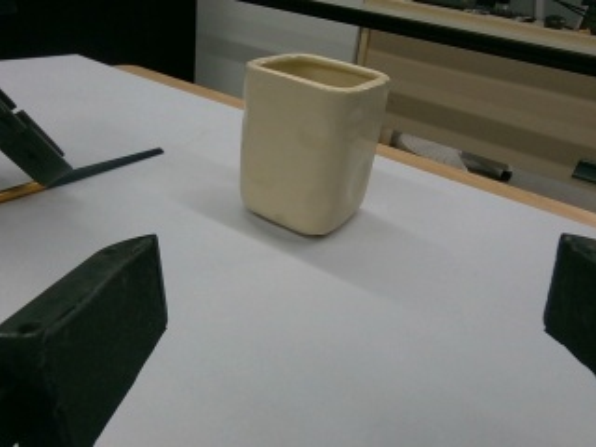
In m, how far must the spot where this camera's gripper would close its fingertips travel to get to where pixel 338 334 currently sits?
0.116

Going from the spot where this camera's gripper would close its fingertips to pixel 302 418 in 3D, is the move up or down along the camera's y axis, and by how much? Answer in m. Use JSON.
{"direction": "down", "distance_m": 0.076}

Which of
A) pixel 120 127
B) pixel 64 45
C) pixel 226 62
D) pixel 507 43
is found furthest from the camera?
pixel 226 62

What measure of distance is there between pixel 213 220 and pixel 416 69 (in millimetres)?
1288

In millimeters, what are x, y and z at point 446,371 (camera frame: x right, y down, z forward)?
(75, 75, 200)

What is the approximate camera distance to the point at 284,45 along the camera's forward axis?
5.199 ft

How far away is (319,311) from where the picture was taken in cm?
22.8

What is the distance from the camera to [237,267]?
0.831 feet

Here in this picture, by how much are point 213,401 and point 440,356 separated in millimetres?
116

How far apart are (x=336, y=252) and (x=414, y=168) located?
19.2cm

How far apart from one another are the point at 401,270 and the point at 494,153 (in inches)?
49.70

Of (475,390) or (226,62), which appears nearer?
(475,390)

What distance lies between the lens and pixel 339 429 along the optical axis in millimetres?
169

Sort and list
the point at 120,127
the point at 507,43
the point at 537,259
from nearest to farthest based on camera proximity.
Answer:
the point at 537,259 < the point at 120,127 < the point at 507,43

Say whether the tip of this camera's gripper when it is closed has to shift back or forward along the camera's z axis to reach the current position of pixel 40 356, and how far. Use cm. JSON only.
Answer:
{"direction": "back", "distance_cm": 5.6}

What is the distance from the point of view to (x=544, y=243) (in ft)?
1.056

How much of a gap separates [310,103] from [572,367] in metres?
0.207

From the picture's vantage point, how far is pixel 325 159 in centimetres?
24.9

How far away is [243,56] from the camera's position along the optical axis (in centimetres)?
170.3

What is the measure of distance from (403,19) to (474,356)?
105.0 cm

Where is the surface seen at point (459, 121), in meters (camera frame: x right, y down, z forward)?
(0.558, -0.351, 1.367)

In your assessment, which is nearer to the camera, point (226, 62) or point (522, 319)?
point (522, 319)

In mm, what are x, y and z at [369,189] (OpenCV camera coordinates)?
(67, -32, 371)

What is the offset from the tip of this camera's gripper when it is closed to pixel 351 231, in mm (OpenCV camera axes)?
(25, 0, 191)

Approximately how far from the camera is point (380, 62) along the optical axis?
1428mm

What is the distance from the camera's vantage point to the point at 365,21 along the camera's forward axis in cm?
109.8

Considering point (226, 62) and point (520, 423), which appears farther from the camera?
point (226, 62)
